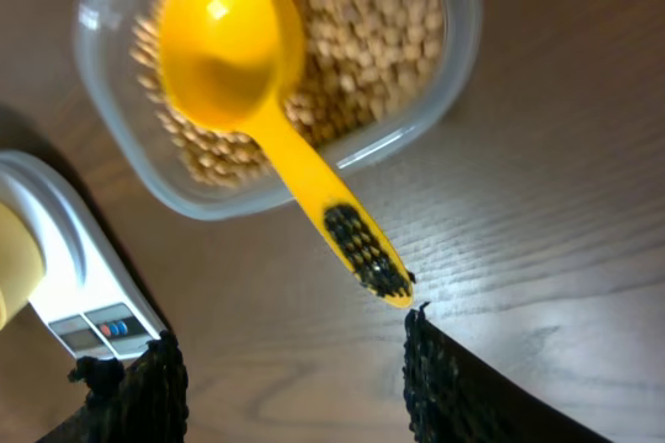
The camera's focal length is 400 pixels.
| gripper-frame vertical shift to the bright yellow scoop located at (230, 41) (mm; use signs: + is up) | 70 |
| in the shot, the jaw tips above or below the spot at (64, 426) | above |
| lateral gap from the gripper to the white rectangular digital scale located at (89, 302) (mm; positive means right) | -176 |
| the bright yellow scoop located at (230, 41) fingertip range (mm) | 141 |
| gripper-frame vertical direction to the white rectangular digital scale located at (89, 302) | down |
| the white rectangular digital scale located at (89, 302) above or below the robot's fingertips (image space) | above |
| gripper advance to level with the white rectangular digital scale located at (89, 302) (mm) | 225 |
